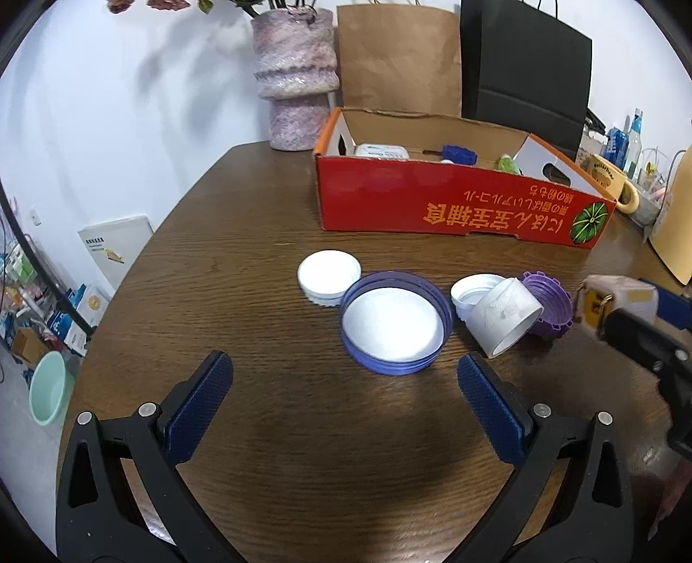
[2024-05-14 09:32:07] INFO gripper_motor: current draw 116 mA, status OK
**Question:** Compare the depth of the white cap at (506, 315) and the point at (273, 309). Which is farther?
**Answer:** point at (273, 309)

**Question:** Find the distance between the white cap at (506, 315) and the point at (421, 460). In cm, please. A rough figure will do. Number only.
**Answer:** 8

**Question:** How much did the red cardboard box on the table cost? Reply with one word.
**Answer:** Unknown

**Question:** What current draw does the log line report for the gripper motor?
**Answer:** The log line reports a current draw of 116 mA.

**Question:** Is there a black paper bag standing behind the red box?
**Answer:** Yes, there is.

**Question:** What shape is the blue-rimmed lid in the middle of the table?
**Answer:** The blue-rimmed lid is round.

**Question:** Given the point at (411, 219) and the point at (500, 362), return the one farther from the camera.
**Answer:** point at (411, 219)

